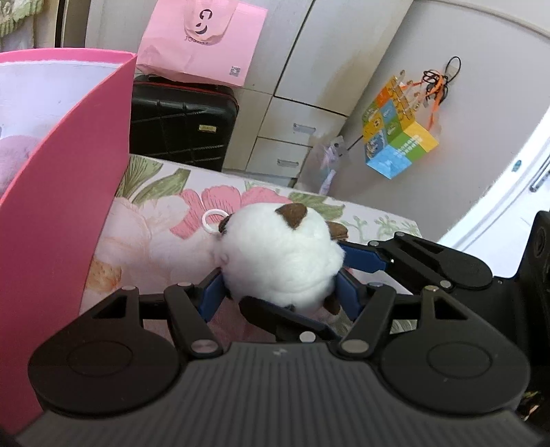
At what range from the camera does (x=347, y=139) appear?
1016mm

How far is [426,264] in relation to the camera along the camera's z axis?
14.9 centimetres

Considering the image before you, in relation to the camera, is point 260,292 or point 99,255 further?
point 99,255

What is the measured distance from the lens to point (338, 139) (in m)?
1.009

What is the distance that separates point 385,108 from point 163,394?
0.795 meters

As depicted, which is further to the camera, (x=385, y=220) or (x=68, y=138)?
(x=385, y=220)

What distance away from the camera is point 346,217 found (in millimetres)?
287

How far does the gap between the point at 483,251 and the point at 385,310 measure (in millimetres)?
829

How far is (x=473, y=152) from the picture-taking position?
474mm

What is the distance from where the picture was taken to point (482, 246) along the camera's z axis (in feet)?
1.950

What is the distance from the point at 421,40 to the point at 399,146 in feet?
1.496

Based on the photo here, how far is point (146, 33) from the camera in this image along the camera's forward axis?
0.485 m

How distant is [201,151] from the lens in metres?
0.693

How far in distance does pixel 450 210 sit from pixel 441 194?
0.049m

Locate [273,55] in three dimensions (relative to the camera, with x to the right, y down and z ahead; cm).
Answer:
(-1.3, -51.6, 73.5)

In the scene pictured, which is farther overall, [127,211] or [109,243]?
[127,211]

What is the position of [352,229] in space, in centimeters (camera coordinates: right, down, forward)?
(8.3, 1.9, 27.7)

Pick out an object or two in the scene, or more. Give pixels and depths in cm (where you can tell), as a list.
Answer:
- floral bed sheet (155, 220): 19.0 cm
- colourful cube (399, 138): 58.1 cm
- round white plush toy (278, 254): 13.0 cm
- white ring (213, 220)
- lilac plush (14, 158)
- pink box (69, 206): 10.0 cm
